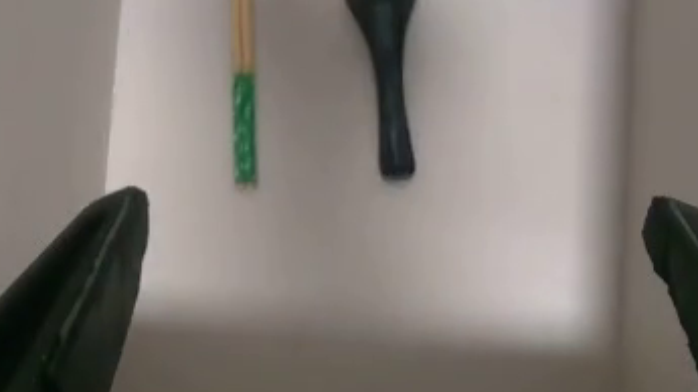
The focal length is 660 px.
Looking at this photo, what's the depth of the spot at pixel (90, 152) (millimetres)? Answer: 404mm.
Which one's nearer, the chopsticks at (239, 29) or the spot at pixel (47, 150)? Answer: The spot at pixel (47, 150).
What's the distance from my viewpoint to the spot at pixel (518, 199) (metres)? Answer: 0.416m.
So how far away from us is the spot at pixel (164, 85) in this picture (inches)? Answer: 17.0in.
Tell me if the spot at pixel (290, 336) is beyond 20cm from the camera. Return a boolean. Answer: True
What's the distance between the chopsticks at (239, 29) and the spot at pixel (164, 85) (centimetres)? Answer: 6.0cm.
